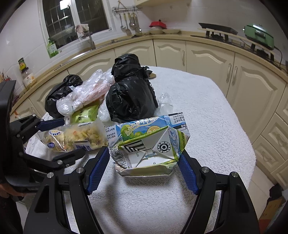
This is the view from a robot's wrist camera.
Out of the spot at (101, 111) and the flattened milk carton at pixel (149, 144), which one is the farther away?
the spot at (101, 111)

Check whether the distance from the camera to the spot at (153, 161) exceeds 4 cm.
yep

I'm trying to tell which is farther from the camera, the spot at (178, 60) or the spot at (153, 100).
the spot at (178, 60)

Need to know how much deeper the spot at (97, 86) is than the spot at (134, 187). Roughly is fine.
9 cm

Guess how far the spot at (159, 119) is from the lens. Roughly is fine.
10 cm

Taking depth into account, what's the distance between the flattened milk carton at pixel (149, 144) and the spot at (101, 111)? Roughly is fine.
13 cm

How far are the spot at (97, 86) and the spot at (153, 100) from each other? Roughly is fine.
12 cm

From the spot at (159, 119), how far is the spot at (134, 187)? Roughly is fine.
8 cm

